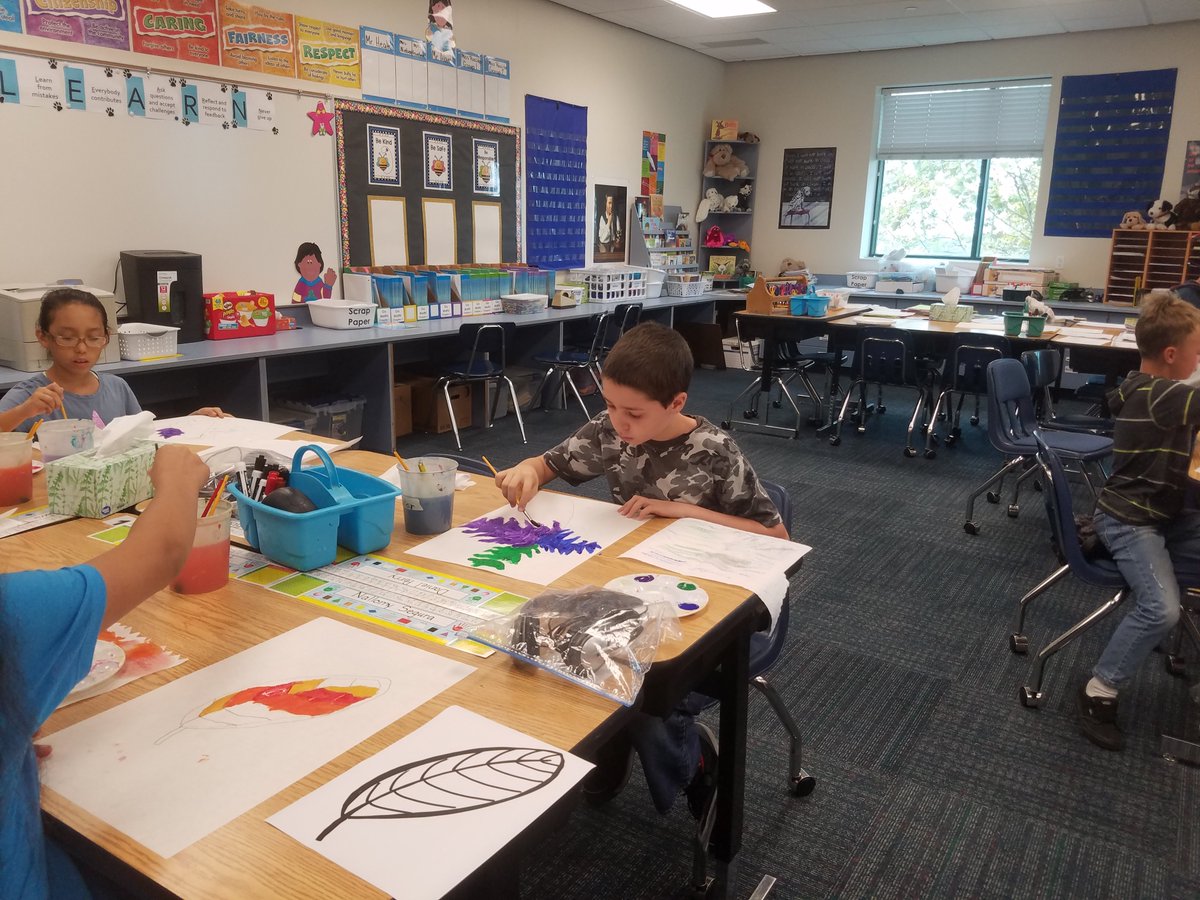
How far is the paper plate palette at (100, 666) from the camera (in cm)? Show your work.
Edge pixels: (104, 640), (76, 694)
Real size ≈ 7.4 cm
Size in the image = √((104 - 76)² + (694 - 640)²) = 61 px
Focal length ≈ 860 px
Depth = focal length · real size / size in the image = 860 · 7.4 / 61 = 104.3 cm
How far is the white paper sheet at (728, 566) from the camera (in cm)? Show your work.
Edge pixels: (624, 552), (777, 621)
Real size ≈ 28.0 cm
Size in the image = √((777 - 624)² + (621 - 552)²) = 168 px
Depth = focal length · real size / size in the image = 860 · 28.0 / 168 = 143.3 cm
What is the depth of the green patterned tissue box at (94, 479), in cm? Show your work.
Edge pixels: (47, 492), (150, 475)
Real size ≈ 18.9 cm
Size in the image = √((150 - 47)² + (492 - 475)²) = 104 px
Depth = focal length · real size / size in the image = 860 · 18.9 / 104 = 156.3 cm
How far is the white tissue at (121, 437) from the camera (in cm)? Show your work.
Edge pixels: (95, 443), (154, 424)
Real size ≈ 12.1 cm
Size in the image = √((154 - 95)² + (443 - 424)²) = 62 px
Depth = focal length · real size / size in the image = 860 · 12.1 / 62 = 167.8 cm
